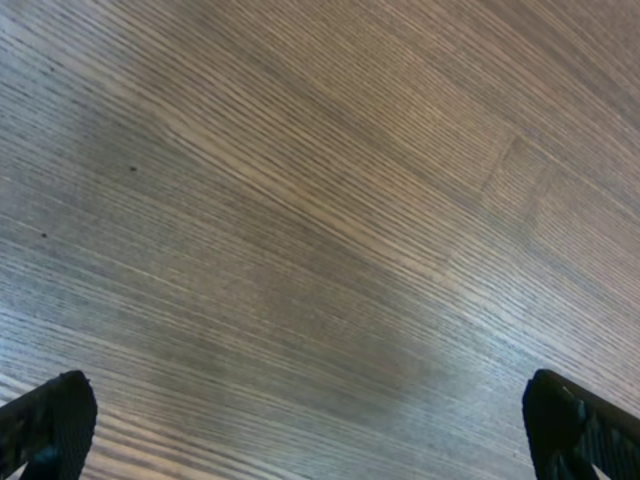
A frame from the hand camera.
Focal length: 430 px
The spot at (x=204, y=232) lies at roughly 19.9 centimeters from the camera.
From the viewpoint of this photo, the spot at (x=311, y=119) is 20.6 centimeters away.
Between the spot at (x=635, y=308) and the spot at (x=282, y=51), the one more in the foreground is the spot at (x=282, y=51).
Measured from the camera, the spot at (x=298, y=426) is 22.9 centimeters away.
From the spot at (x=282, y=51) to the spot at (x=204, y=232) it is 9.0 centimeters.
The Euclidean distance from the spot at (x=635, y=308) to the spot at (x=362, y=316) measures 19.8 centimeters.
